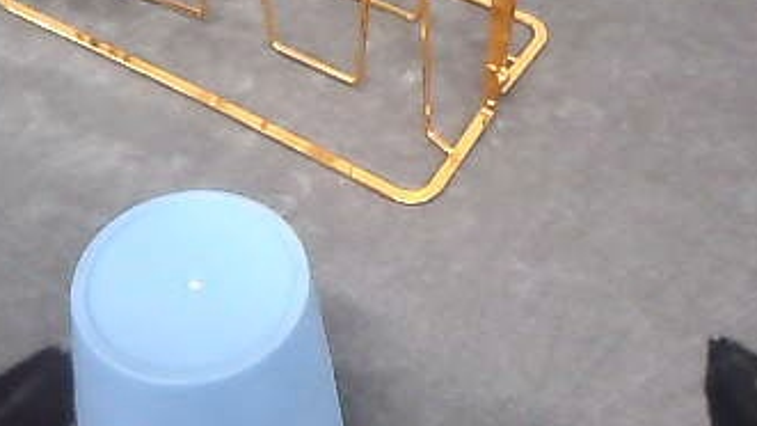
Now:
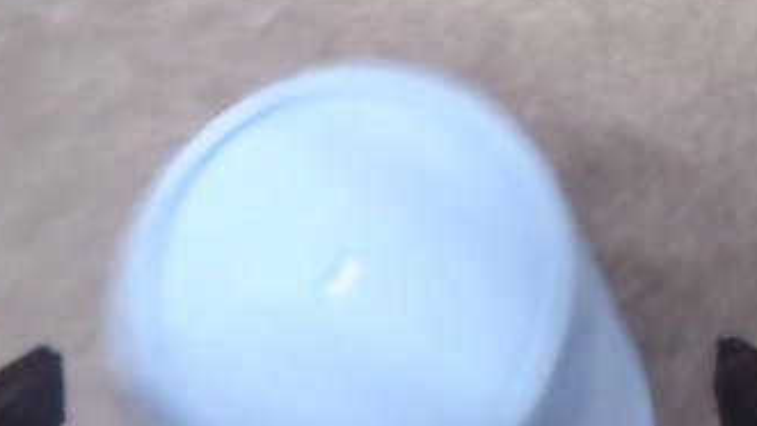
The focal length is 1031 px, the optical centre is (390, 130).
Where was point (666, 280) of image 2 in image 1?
[366, 388]
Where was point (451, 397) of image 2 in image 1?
[251, 336]
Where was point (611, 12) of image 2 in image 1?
[336, 228]
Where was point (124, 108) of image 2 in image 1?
out of view
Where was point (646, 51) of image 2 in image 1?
[357, 252]
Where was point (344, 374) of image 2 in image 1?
[196, 327]
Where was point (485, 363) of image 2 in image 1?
[269, 320]
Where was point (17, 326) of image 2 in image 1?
out of view
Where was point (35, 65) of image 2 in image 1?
out of view
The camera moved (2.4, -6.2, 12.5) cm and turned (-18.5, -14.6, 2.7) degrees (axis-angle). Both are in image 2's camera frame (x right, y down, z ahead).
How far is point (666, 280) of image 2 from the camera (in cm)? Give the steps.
Match in image 1: (366, 388)
Lens distortion: small
Corrected for the turn = (366, 388) rotated by (18.5, 14.6, -2.7) degrees = (637, 45)
Disparity in y = 45 - 280 = -235 px
Pixels from centre = 45 - 130 = -85 px
Depth = (focal length * move down - pixels from centre * move ahead) / disparity = (1031 * (-6.2) - (-85) * 12.5) / (-235) = (-6392.2 - (-1062.5)) / (-235) = -5329.7 / (-235) = 22.7 cm
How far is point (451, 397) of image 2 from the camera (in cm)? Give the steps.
Match in image 1: (251, 336)
Lens distortion: small
Corrected for the turn = (251, 336) rotated by (18.5, 14.6, -2.7) degrees = (519, -2)
Disparity in y = -2 - 397 = -399 px
Pixels from centre = -2 - 130 = -132 px
Depth = (focal length * move down - pixels from centre * move ahead) / disparity = (1031 * (-6.2) - (-132) * 12.5) / (-399) = (-6392.2 - (-1650)) / (-399) = -4742.2 / (-399) = 11.9 cm
